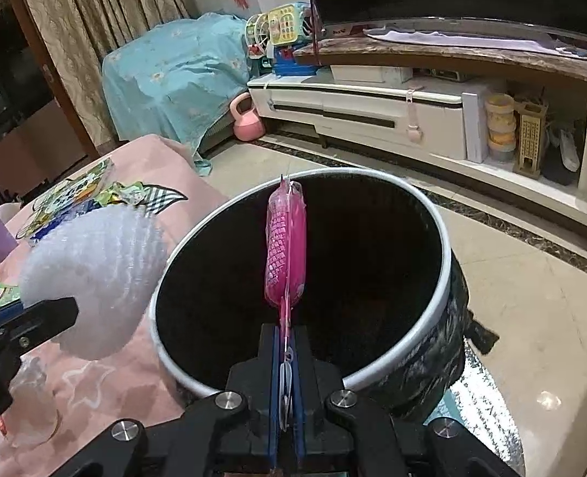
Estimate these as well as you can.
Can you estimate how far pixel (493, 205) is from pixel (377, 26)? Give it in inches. 33 in
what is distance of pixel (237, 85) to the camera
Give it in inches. 64 in
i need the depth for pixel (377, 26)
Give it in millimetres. 1124 mm
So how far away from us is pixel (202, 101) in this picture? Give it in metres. 1.56 m
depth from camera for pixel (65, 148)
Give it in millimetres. 3034 mm
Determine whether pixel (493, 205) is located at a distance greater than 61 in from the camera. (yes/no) no
